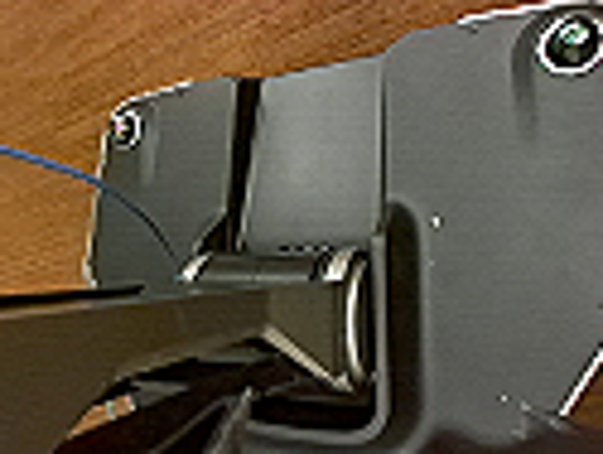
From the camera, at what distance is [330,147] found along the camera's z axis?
51.8 cm

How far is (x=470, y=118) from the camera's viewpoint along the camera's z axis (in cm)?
41.6

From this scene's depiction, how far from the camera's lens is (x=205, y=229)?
53.1cm

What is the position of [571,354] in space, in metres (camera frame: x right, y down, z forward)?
(0.225, 0.107, 0.352)

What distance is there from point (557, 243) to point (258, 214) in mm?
325

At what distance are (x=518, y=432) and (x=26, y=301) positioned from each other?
36.4cm

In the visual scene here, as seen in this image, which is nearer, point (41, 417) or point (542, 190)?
point (41, 417)

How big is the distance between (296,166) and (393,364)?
0.847 feet

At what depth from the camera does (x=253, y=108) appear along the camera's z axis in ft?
1.87

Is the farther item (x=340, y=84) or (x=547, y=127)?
(x=340, y=84)

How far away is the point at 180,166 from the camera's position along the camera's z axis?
1.863ft

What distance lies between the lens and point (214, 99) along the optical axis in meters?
0.57

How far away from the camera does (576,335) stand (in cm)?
35.3

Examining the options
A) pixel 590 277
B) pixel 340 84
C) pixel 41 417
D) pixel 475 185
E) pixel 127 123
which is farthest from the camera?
pixel 127 123

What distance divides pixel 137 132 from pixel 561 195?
20.20 inches

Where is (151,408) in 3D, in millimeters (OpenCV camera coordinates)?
(-64, 77, 189)

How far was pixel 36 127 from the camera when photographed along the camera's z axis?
3.109 feet

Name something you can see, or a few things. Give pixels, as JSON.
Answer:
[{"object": "blue cable", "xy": [16, 152]}]
